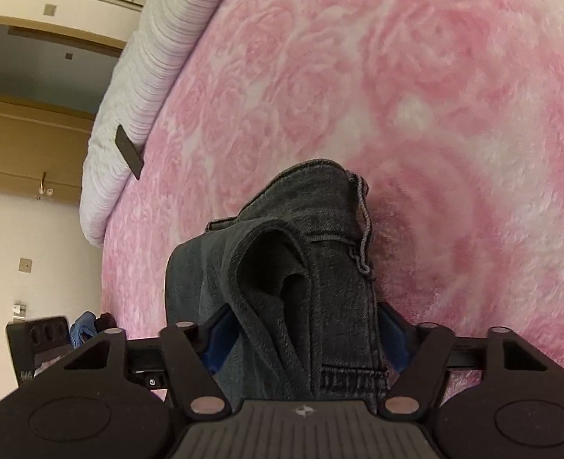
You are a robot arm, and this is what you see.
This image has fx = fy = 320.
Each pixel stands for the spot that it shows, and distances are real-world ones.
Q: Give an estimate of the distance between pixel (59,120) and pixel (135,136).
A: About 195 cm apart.
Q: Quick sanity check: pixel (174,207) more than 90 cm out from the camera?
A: No.
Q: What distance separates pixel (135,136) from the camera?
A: Close to 80 cm.
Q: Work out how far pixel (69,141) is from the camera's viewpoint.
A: Looks like 207 cm.
